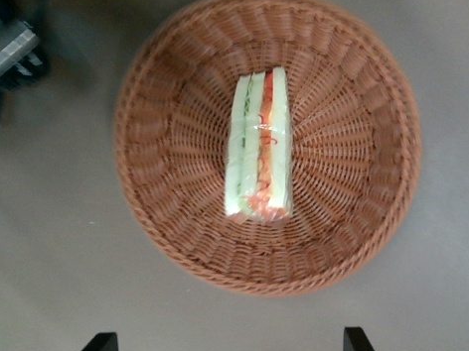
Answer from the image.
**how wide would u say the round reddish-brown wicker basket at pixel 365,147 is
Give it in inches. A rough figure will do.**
Approx. 11 in

